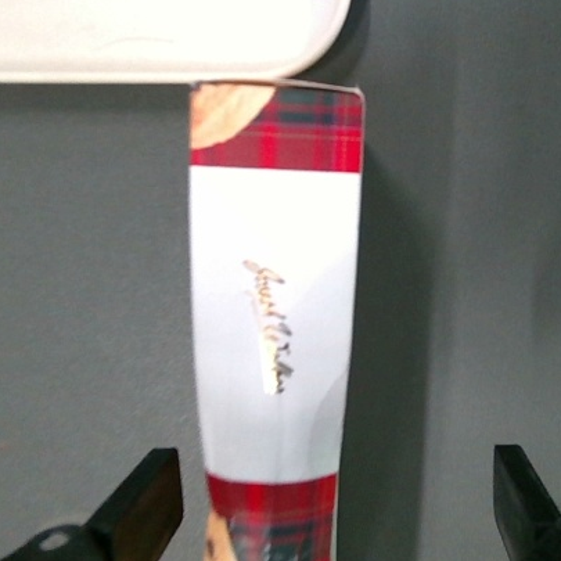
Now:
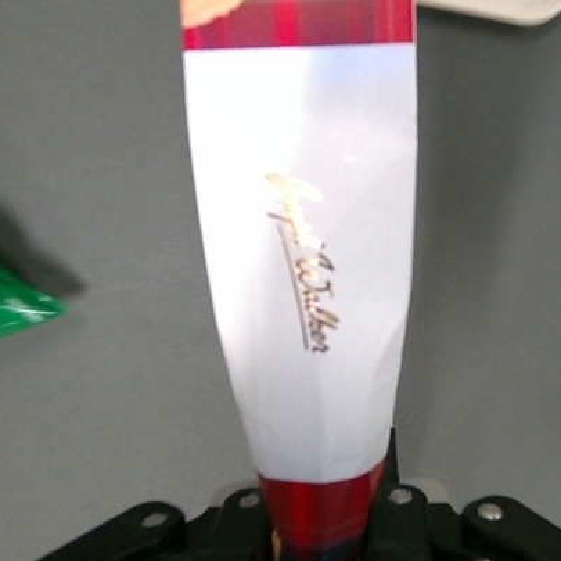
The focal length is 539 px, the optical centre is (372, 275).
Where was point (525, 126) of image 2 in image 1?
hidden
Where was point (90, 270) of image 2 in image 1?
out of view
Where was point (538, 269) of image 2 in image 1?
[408, 533]
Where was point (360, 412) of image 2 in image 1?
moved
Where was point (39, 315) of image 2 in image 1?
out of view
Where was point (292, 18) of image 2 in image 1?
moved
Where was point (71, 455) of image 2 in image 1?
out of view
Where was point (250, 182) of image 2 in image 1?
moved
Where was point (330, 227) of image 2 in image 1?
moved
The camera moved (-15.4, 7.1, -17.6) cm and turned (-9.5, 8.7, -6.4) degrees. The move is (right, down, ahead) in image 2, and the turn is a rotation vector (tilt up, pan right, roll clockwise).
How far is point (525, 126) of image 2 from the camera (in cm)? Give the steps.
Match in image 1: hidden, so can't triangulate
Depth by eye: about 37.4 cm
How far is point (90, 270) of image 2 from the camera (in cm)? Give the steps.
Match in image 1: out of view, so can't triangulate
Depth by eye: about 37.4 cm
